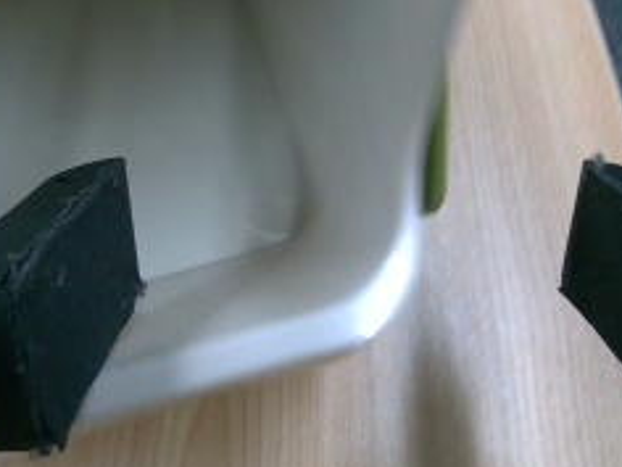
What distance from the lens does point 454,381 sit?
0.467 feet

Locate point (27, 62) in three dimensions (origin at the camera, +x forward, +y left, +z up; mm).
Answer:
(179, 90, 54)

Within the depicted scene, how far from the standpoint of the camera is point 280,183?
16.4 centimetres

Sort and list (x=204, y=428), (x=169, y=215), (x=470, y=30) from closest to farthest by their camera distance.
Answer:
(x=204, y=428)
(x=169, y=215)
(x=470, y=30)

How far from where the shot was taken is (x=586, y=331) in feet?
0.48

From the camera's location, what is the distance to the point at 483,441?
0.14 meters

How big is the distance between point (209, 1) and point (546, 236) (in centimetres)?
13.0

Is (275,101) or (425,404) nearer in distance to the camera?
(425,404)

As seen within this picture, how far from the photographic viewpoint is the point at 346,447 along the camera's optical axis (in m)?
0.14

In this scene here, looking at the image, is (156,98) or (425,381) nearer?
(425,381)

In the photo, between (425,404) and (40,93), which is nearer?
(425,404)

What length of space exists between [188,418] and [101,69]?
0.360ft

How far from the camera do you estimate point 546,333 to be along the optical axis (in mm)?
147

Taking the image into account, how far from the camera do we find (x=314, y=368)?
0.469 feet

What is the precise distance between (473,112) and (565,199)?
0.122 ft

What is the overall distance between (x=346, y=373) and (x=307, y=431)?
0.02m

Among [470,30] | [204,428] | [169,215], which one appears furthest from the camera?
[470,30]

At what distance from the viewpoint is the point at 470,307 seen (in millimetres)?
149

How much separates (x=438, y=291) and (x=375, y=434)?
39 mm

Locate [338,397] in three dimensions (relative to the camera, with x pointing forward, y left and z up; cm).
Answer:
(14.1, -0.7, -4.0)

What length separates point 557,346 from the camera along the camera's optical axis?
0.478 ft

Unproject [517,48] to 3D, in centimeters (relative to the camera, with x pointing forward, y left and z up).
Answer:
(18.2, -6.7, 6.0)

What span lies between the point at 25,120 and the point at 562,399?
0.17 metres
